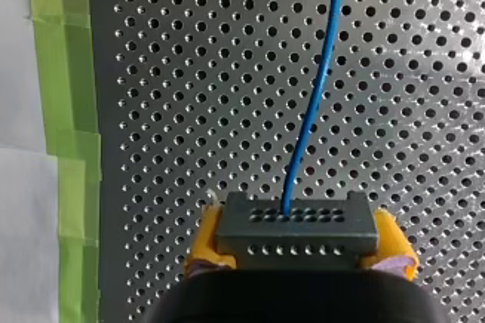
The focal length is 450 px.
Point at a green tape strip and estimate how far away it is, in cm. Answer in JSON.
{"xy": [61, 15], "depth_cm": 38.1}
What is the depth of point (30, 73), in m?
0.40
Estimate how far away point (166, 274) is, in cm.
44.4
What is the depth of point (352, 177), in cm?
41.0
